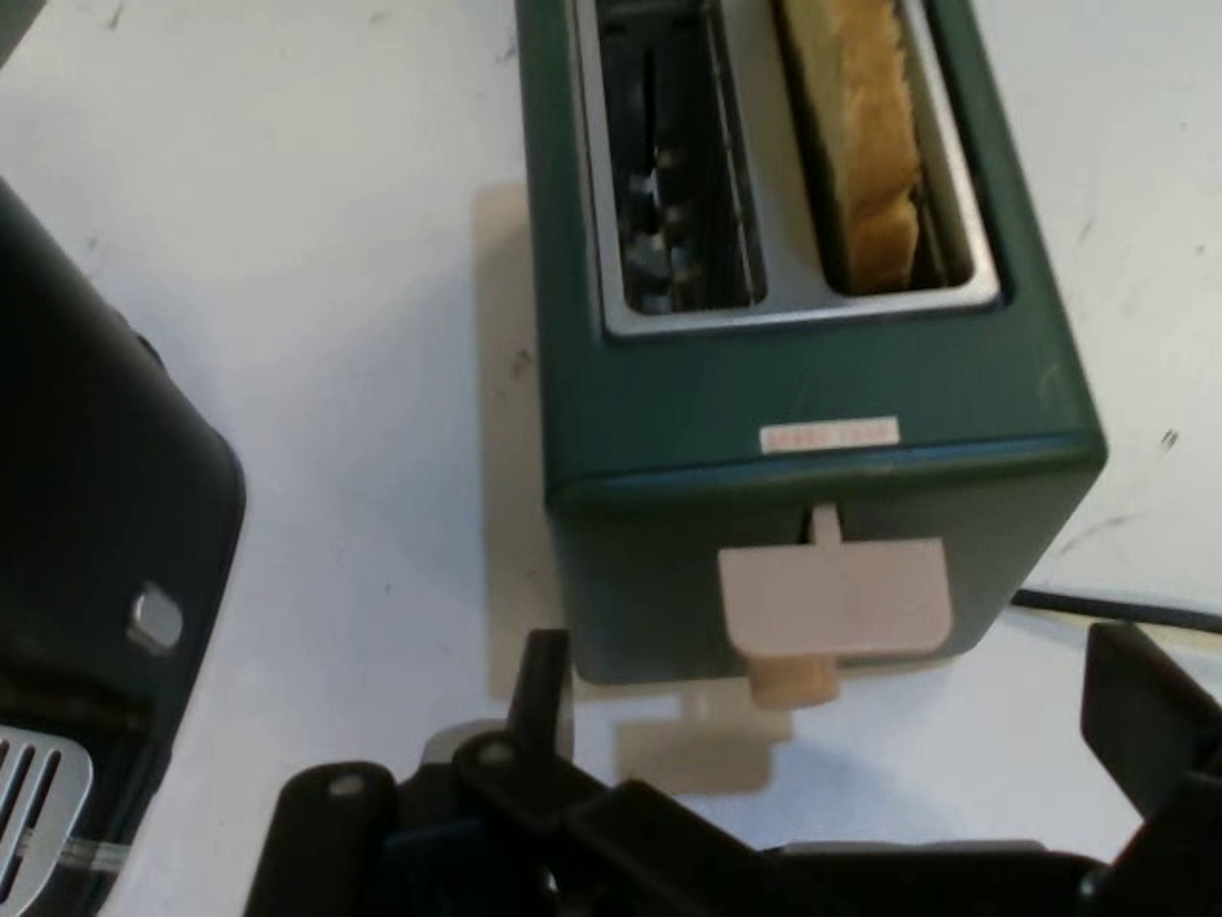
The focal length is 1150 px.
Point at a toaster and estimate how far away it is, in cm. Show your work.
Location: (802, 423)
Opposite edges: (539, 360), (1069, 329)
Size in the image = √((1069 - 539)² + (360 - 329)²) = 531 px
Physical size ≈ 12.6 cm
Distance from the camera = focal length · physical size / size in the image = 1150 · 12.6 / 531 = 27.3 cm
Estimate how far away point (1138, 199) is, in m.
0.493
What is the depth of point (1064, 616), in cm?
41.5
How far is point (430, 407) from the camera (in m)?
0.464
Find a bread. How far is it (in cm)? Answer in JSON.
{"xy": [863, 134], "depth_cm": 25.3}
